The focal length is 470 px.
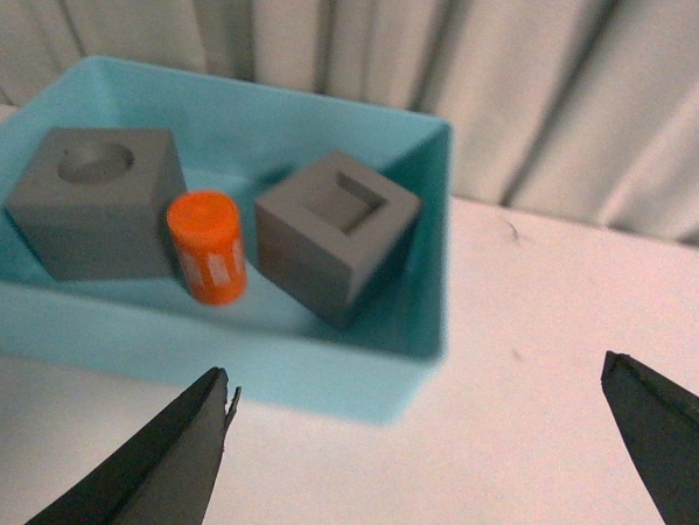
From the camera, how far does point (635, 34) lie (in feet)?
1.058

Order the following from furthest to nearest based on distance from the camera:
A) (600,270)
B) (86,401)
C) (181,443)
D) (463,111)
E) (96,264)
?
(600,270) > (463,111) > (96,264) > (86,401) > (181,443)

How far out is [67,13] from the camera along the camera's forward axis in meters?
0.417

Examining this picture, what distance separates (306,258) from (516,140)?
23.7 centimetres

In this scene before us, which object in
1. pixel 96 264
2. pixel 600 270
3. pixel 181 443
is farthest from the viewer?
pixel 600 270

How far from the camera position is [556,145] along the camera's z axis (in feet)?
1.355

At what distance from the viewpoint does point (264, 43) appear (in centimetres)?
38.8

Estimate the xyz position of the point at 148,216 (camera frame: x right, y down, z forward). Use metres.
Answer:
(-0.139, -0.032, 0.325)

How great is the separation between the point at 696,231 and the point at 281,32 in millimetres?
456

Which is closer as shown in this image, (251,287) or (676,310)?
(251,287)

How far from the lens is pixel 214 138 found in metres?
0.440

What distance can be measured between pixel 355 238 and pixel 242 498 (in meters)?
0.177

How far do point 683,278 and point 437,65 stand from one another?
12.47 inches

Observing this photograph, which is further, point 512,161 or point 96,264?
point 512,161

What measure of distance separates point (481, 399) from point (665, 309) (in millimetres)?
215

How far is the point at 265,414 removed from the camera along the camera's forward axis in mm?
315

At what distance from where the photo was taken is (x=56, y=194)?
0.316 meters

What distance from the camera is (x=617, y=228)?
19.04 inches

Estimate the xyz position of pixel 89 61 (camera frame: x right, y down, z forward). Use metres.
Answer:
(-0.222, -0.172, 0.401)

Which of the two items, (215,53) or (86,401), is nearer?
(86,401)

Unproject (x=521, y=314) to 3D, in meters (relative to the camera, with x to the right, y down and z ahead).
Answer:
(0.147, 0.045, 0.394)

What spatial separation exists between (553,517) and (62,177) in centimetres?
40.4

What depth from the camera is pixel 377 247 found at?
312mm
